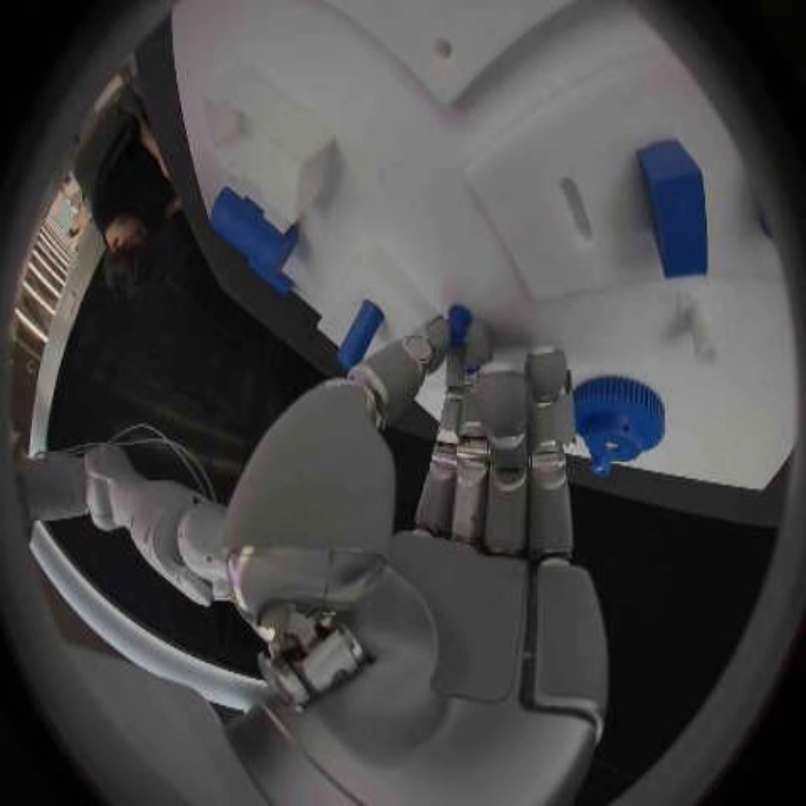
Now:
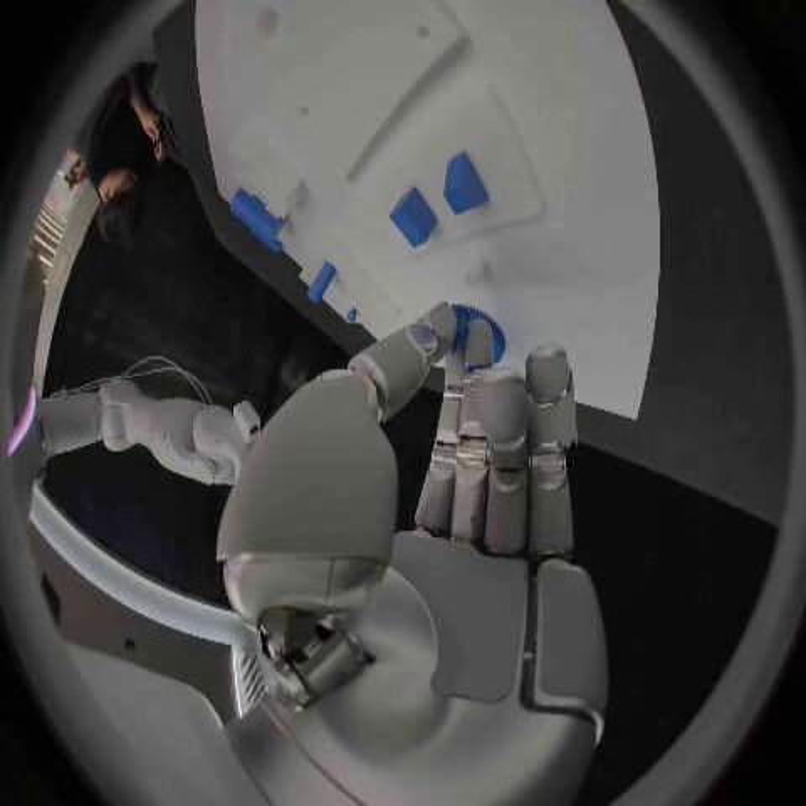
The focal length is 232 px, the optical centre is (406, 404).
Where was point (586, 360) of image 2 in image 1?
[748, 445]
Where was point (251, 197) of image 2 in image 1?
[241, 199]
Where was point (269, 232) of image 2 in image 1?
[271, 261]
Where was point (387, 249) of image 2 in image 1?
[512, 275]
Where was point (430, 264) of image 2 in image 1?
[598, 312]
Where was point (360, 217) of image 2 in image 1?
[466, 201]
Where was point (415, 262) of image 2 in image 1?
[564, 306]
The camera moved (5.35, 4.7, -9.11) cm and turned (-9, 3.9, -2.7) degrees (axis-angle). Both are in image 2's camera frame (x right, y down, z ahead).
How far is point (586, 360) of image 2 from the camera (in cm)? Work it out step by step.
In image 1: (748, 445)
Lens distortion: too large to triangulate
Estimated depth ≈ 14.0 cm
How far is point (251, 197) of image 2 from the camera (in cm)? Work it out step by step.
In image 1: (241, 199)
Lens distortion: too large to triangulate
Estimated depth ≈ 17.2 cm
